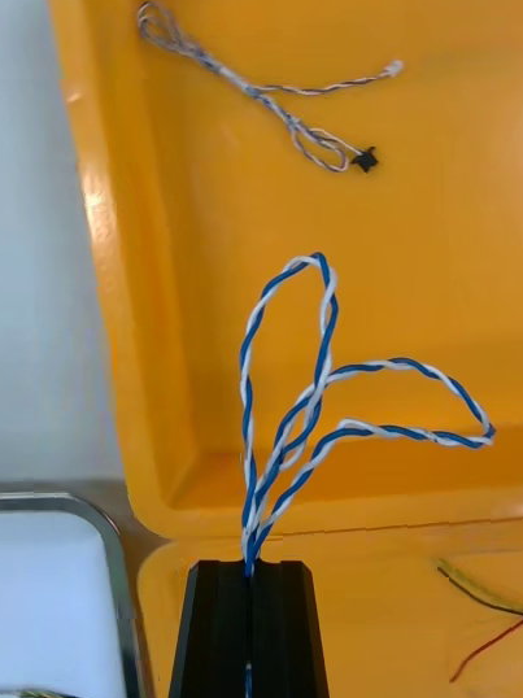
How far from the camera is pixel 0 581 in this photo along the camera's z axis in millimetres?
345

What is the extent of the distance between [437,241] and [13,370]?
0.881ft

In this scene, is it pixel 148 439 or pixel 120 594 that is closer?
pixel 148 439

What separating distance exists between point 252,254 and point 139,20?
14.4cm

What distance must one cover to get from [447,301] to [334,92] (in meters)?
0.131

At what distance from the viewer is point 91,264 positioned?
307 mm

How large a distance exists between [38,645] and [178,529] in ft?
0.602

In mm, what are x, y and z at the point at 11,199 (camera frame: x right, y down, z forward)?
(-153, -91, 304)

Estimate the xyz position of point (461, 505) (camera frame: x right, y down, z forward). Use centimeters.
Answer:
(9.3, 7.2, 24.2)

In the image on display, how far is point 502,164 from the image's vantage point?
27.3 centimetres

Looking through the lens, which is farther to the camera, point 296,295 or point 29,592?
point 29,592

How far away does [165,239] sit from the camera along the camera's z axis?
0.960ft

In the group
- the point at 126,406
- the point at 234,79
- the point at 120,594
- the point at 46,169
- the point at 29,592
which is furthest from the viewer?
the point at 29,592

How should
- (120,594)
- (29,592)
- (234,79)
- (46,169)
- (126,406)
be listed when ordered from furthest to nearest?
1. (29,592)
2. (120,594)
3. (46,169)
4. (234,79)
5. (126,406)

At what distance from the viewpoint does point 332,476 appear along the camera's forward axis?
10.70 inches

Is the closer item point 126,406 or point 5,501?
point 126,406

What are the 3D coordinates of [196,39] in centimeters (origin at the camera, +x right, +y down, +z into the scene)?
(-3.6, -17.3, 27.7)

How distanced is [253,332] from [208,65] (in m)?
0.152

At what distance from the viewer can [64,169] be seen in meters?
0.298

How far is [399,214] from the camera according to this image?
0.926 feet

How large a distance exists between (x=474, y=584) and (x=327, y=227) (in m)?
0.230

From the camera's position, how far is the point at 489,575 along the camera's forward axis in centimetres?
31.1

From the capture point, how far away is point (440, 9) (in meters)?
0.263
